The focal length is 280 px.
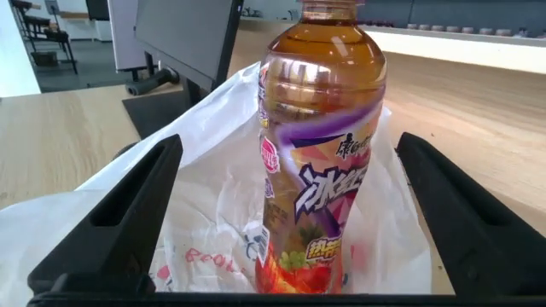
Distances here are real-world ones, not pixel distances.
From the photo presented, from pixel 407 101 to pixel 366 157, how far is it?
0.301 meters

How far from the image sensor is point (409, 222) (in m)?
0.197

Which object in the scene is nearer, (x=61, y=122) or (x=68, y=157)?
(x=68, y=157)

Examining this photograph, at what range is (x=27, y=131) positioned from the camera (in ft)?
1.544

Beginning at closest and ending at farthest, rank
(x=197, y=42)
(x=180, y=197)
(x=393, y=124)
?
(x=180, y=197) < (x=197, y=42) < (x=393, y=124)

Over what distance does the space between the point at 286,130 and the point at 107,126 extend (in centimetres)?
47.4

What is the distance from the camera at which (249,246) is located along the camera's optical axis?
256 mm

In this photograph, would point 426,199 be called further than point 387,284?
No

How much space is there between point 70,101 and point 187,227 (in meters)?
0.532

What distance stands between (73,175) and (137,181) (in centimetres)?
33.9

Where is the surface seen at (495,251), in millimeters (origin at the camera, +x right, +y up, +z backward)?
(55, -24, -69)

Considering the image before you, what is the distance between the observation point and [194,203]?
29.8cm

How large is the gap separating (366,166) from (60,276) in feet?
0.434

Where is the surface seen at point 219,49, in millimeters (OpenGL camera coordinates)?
(-58, 118, -315)

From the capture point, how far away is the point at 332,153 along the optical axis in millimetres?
129

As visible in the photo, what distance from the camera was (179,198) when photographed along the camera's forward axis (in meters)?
0.297

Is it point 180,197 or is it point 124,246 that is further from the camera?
point 180,197

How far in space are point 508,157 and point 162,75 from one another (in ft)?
2.310

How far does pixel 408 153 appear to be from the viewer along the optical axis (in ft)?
0.372

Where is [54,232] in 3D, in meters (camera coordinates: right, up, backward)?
(-0.157, -0.057, -0.202)

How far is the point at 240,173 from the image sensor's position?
1.106ft

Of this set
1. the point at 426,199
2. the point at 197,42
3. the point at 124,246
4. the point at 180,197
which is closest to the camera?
the point at 124,246

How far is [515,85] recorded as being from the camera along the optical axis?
0.299 meters
